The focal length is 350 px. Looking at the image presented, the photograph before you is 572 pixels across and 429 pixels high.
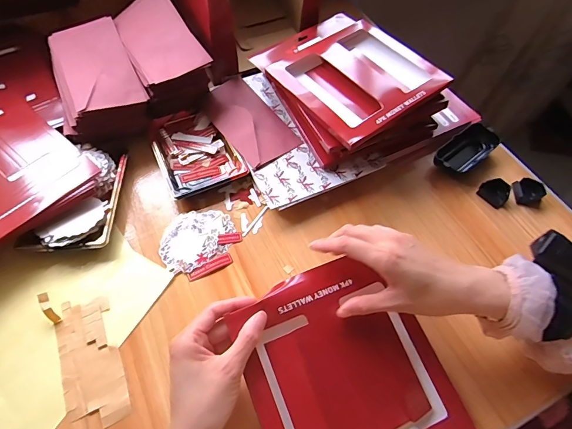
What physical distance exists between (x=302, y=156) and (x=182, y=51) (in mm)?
238

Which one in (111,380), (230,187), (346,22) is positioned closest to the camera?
(111,380)

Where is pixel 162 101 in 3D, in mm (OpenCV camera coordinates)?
(-195, -179, 555)

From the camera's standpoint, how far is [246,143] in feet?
1.70

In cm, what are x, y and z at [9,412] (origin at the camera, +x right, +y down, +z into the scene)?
(-28.2, 20.2, 35.9)

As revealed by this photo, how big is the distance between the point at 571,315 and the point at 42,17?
89.4 cm

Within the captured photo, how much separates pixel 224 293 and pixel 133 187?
0.21 metres

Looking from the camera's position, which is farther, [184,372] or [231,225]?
[231,225]

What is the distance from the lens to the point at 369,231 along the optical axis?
1.216 ft

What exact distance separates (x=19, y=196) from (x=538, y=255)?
595 mm

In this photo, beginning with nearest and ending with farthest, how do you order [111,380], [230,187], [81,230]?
[111,380] → [81,230] → [230,187]

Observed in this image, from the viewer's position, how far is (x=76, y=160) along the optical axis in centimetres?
48.2

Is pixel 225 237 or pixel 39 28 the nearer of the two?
pixel 225 237

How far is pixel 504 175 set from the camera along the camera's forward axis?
0.53 meters

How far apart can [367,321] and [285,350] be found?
0.10m

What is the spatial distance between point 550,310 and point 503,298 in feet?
0.12

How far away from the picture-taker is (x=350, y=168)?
1.660 ft

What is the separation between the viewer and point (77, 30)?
54.8 cm

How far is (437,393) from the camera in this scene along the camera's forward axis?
1.175 feet

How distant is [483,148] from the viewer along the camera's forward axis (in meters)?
0.55

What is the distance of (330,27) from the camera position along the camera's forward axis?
1.952ft

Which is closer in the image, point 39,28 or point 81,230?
point 81,230

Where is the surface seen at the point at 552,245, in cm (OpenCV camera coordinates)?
(25.1, 3.0, 33.0)
